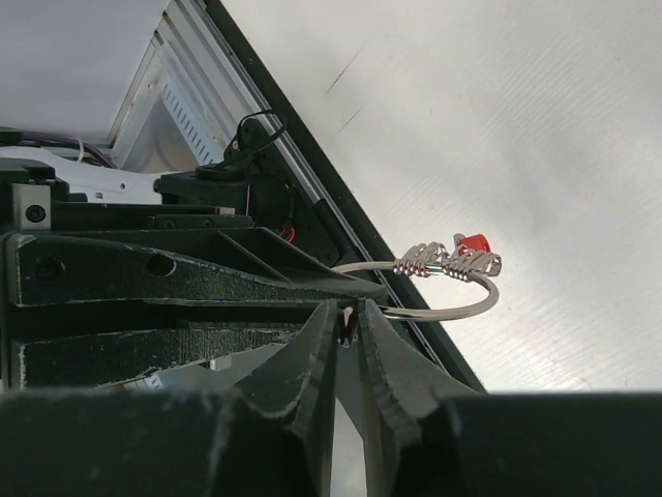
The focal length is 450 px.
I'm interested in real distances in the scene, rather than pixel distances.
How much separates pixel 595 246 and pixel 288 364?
31.5 centimetres

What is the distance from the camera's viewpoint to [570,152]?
32.6 cm

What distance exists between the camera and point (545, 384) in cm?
36.2

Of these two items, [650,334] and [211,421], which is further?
[650,334]

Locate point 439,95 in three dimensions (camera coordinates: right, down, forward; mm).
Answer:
(93, -131, 381)

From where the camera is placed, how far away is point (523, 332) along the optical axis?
367 millimetres

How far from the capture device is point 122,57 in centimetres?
60.9

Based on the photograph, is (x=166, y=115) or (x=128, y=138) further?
(x=128, y=138)

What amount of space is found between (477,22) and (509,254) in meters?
0.19

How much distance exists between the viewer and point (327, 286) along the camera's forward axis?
0.591ft

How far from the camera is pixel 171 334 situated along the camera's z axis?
16.1 cm

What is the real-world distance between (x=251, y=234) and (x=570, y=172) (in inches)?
9.91

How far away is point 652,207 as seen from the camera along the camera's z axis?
0.30 meters

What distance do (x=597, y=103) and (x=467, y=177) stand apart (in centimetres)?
10.9

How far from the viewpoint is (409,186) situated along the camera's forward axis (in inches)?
16.18

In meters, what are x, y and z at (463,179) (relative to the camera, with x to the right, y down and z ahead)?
(0.114, -0.059, 0.379)

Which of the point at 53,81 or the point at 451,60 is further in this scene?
the point at 53,81
